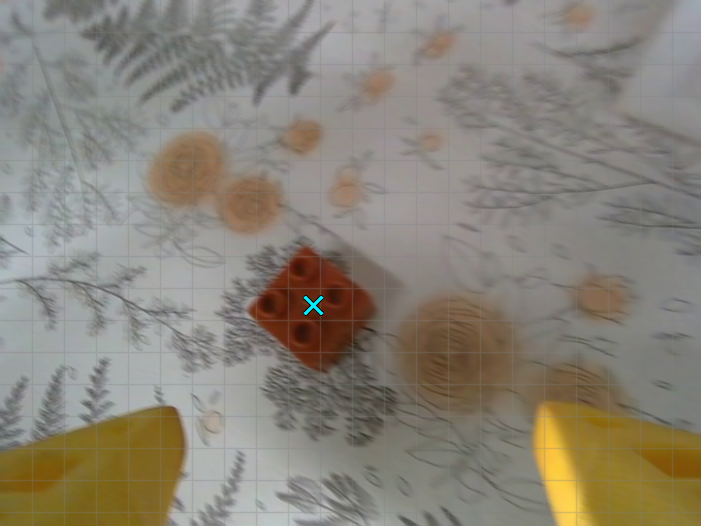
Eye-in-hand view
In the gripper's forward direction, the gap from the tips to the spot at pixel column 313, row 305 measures 56 millimeters.
